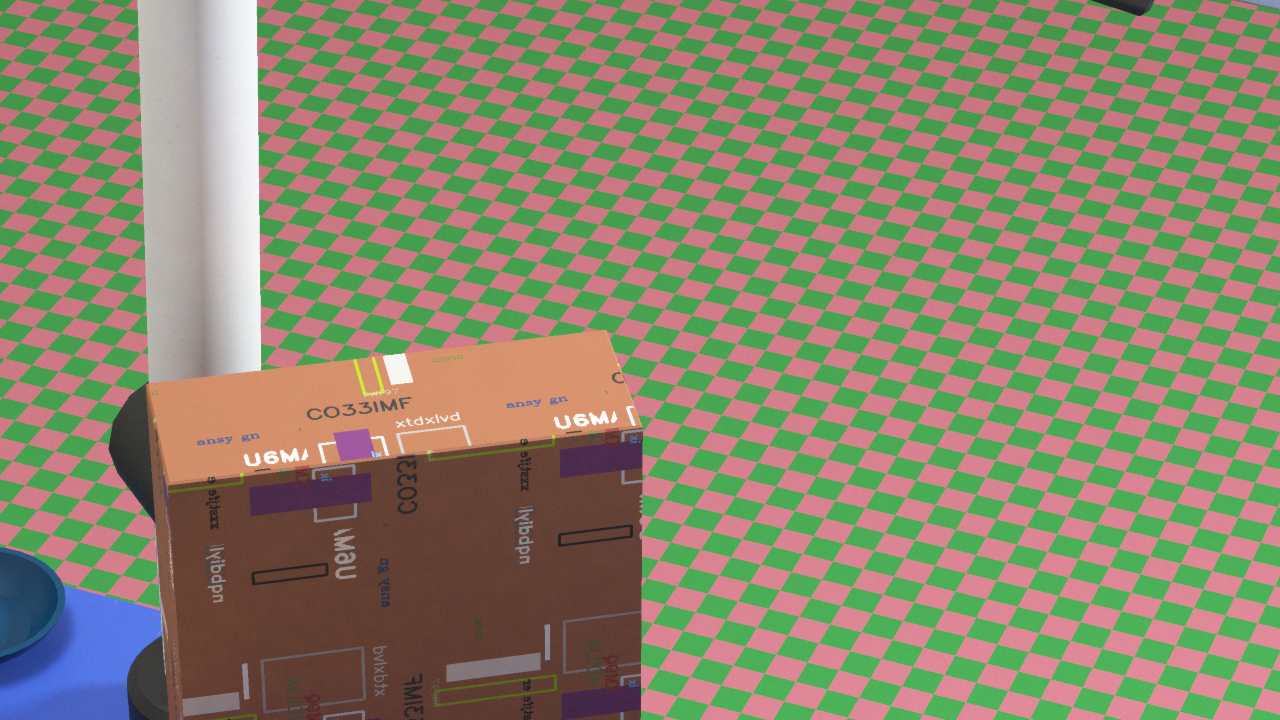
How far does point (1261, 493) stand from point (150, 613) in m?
1.369

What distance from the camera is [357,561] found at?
1.555 metres

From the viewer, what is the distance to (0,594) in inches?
71.24

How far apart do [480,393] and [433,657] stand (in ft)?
0.325

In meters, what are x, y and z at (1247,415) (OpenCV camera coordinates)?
(0.426, 0.039, 3.100)

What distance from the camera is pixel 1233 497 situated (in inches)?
118.89

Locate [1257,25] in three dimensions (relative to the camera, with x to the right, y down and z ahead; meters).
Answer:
(0.496, -0.269, 3.546)

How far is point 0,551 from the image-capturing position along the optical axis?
1813mm

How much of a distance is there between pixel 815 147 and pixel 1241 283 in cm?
35.8

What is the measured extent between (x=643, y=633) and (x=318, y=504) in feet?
4.482

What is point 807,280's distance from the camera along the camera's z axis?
3.238m

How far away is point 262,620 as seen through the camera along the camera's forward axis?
1560mm

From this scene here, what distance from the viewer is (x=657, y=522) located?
9.818ft

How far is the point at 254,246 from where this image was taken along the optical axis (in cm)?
160.3

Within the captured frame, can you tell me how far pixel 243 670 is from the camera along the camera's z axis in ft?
5.154

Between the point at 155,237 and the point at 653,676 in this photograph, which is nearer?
the point at 155,237

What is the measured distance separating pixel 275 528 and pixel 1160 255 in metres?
1.808

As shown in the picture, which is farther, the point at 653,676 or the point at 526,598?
the point at 653,676

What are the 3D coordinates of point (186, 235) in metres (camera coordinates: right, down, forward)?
(-0.163, -0.045, 1.585)

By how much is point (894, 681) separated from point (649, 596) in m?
0.181
